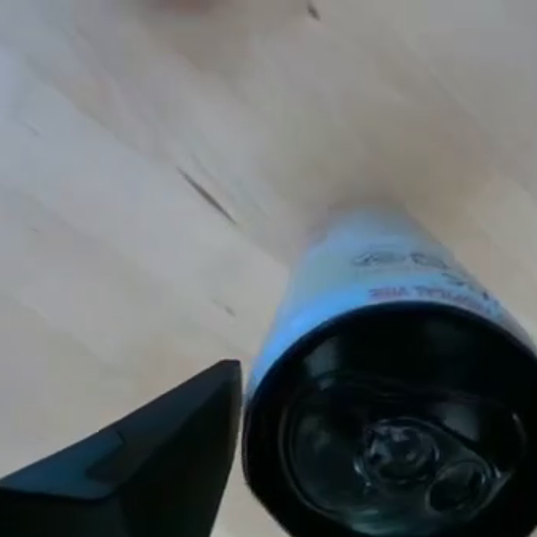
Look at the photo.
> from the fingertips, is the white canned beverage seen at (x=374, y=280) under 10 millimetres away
No.
